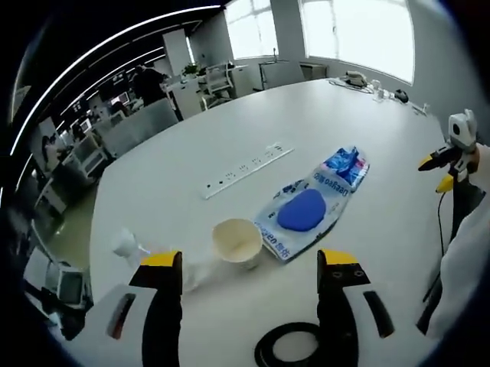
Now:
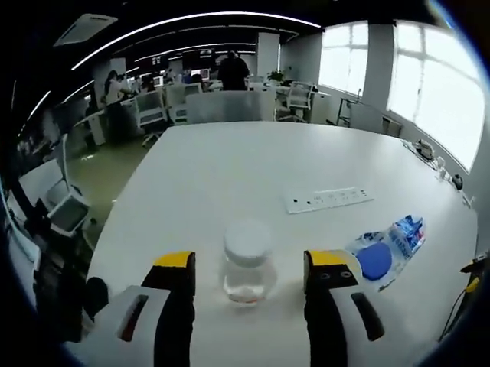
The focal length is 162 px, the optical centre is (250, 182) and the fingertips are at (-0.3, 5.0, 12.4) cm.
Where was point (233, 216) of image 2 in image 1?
[164, 222]
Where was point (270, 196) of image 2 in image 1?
[188, 191]
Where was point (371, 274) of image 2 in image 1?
[302, 225]
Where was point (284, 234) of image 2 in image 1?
[203, 220]
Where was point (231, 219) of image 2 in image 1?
[163, 224]
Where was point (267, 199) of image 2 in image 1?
[186, 195]
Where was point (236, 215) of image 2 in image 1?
[166, 219]
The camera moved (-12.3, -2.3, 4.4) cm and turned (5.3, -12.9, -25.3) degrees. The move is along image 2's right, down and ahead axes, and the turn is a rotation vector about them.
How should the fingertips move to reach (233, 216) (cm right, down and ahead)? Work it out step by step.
Same point in image 1: (164, 222)
Lens distortion: too large to triangulate
Depth ≈ 32.6 cm
Right of the camera ≈ -3.5 cm
Down from the camera ≈ 7.1 cm
Offset = (right, down, depth) - fingertips = (-3.5, 7.1, 32.6) - (-0.3, 5.0, 12.4) = (-3.2, 2.1, 20.2) cm
Between the fingers? no
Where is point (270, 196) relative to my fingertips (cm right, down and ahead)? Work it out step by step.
Same point in image 1: (188, 191)
Lens distortion: too large to triangulate
Depth ≈ 37.5 cm
Right of the camera ≈ 4.8 cm
Down from the camera ≈ 3.5 cm
Offset = (right, down, depth) - fingertips = (4.8, 3.5, 37.5) - (-0.3, 5.0, 12.4) = (5.1, -1.5, 25.1) cm
Between the fingers? no
